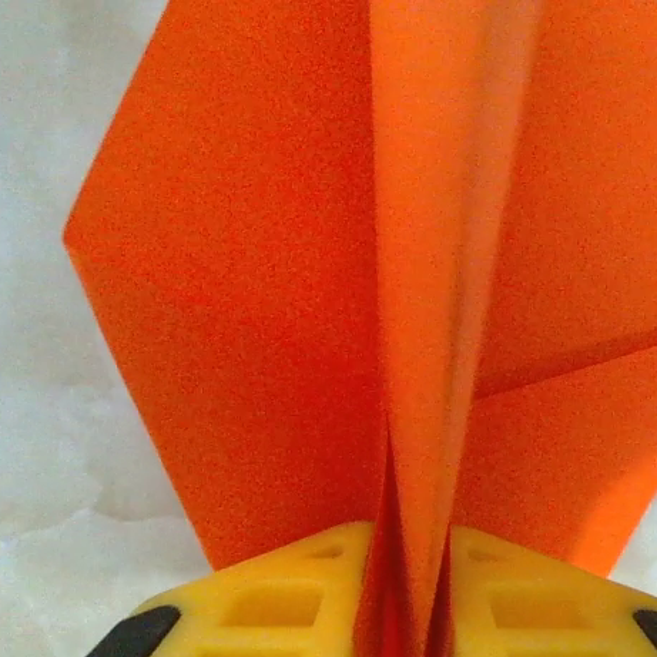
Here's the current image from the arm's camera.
Q1. Is the paper plane near x=270, y=285 higher or lower than the gripper's aim point in the wrist camera, and by what distance? Reply in plain English.
A1. The TCP, moving up or down in the tool frame to center on the paper plane near x=270, y=285, needs to go 0.043 meters up.

Q2. fingertips to the paper plane near x=270, y=285, forward component along the gripper's pointing direction only? Reply in plain English.
A2. The axial distance from the jaws to the paper plane near x=270, y=285 is 0.010 meters.

Q3. Does the paper plane near x=270, y=285 lie on the left-hand or right-hand side of the gripper? Reply in plain English.
A3. To reach the paper plane near x=270, y=285, the hand has to go left.

